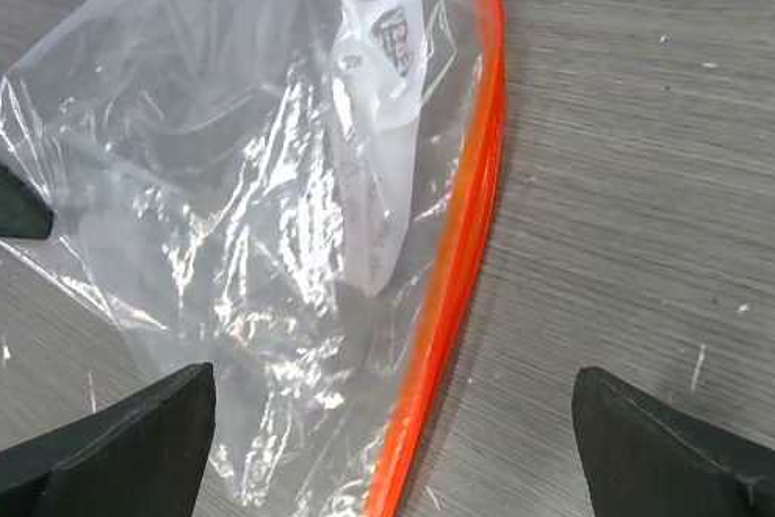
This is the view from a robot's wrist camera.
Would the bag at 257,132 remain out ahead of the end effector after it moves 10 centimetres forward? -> Yes
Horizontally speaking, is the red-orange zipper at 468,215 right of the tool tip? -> Yes
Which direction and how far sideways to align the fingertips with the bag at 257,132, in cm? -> 7.5 centimetres left
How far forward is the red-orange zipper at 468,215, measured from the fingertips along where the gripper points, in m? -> 0.106 metres
